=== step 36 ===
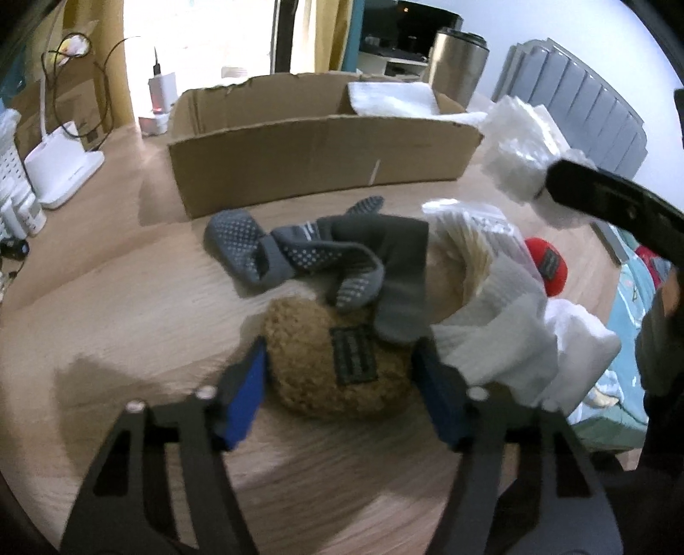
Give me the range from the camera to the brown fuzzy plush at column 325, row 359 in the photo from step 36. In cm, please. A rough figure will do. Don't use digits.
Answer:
Ten centimetres
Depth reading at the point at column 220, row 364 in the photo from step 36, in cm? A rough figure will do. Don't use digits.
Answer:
Twelve centimetres
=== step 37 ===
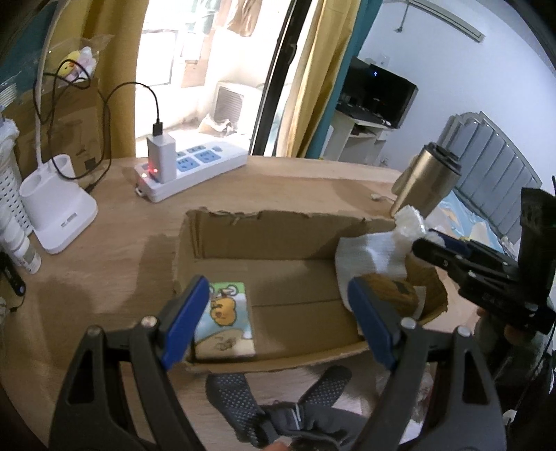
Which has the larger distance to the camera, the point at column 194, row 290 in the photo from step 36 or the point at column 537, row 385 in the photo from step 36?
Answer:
The point at column 194, row 290 in the photo from step 36
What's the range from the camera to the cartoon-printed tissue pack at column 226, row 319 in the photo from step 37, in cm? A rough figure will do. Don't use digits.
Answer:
Fifteen centimetres
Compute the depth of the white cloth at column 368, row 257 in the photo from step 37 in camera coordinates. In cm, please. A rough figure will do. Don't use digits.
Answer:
Twenty-two centimetres
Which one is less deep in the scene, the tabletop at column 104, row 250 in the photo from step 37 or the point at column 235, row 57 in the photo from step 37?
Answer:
The tabletop at column 104, row 250 in the photo from step 37
